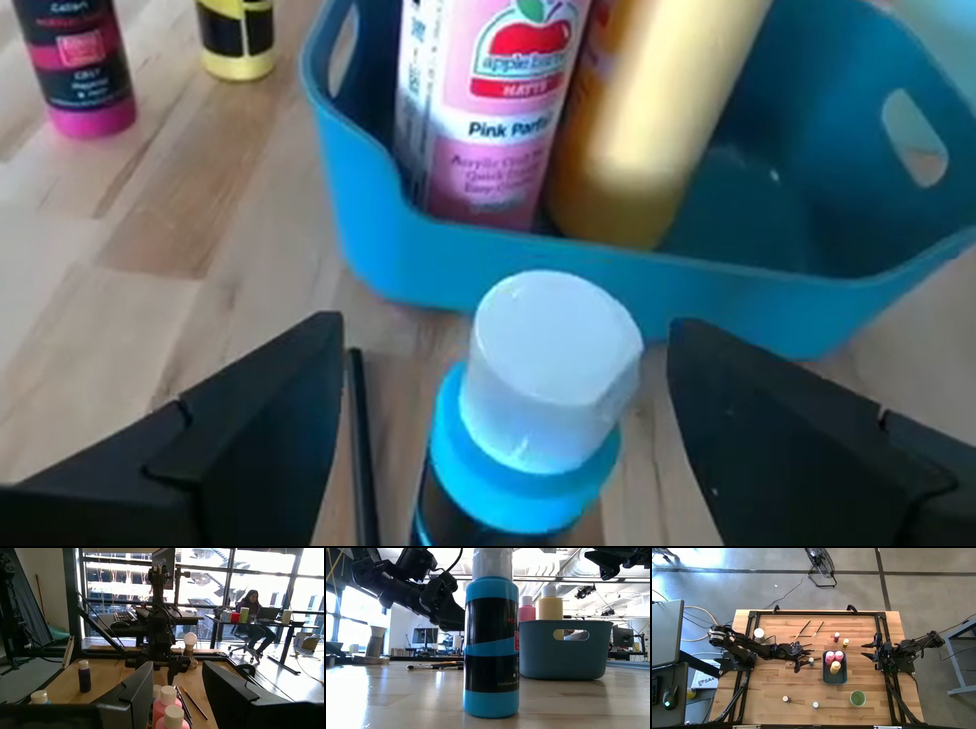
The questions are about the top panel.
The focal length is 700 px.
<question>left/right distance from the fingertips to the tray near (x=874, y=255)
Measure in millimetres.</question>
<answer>Right: 135 millimetres</answer>
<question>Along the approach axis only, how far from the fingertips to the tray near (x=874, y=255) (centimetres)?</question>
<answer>12.4 centimetres</answer>
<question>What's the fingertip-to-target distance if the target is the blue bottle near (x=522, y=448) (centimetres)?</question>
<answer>1.4 centimetres</answer>
